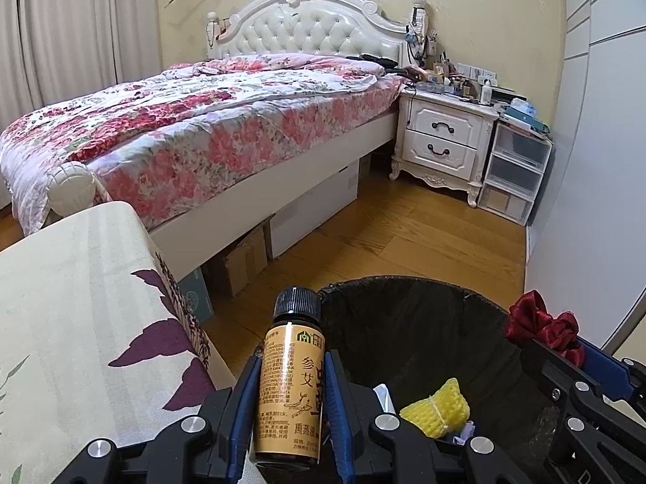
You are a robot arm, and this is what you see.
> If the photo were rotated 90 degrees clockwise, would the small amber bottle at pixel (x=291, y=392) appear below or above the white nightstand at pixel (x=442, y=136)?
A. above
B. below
A.
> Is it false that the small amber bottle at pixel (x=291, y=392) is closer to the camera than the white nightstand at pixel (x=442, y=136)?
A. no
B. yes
A.
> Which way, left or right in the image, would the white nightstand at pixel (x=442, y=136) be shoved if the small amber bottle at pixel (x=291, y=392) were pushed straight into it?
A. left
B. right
B.
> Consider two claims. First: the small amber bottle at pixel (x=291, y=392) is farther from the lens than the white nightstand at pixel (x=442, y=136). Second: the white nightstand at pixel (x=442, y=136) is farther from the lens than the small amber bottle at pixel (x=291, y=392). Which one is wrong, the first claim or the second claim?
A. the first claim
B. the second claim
A.
